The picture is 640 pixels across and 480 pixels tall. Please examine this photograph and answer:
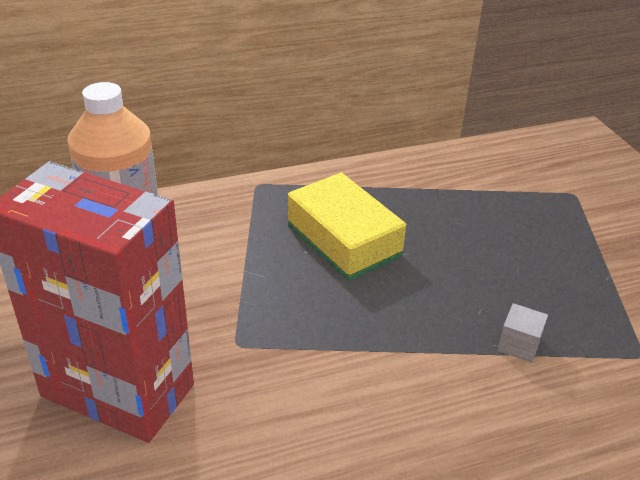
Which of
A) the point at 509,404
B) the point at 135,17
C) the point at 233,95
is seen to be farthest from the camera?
the point at 233,95

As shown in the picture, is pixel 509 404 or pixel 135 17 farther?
pixel 135 17

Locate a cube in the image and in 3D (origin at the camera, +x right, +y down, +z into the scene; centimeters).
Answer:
(522, 332), at (15.1, 6.9, 57.9)

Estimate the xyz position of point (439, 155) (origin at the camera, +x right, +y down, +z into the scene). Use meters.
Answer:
(0.126, -0.089, 0.816)

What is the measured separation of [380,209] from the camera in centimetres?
67.5

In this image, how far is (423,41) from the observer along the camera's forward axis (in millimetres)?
1106

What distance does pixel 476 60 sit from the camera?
2.762 metres

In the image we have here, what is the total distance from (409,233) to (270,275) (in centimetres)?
13.9

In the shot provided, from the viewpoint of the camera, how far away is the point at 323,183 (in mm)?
703

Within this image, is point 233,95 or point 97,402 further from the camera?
point 233,95

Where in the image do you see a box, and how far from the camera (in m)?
[98,296], 0.449 m

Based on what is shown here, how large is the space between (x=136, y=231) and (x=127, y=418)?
15.1cm

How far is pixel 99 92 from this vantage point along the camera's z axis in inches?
24.48

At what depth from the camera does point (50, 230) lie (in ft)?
1.423

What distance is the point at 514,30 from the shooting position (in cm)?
297.3

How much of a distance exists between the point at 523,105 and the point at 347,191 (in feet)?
6.460

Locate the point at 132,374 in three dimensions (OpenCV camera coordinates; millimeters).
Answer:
(-117, 84, 482)

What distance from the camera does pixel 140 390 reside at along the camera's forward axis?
0.491 meters

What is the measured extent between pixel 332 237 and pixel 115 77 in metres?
0.476
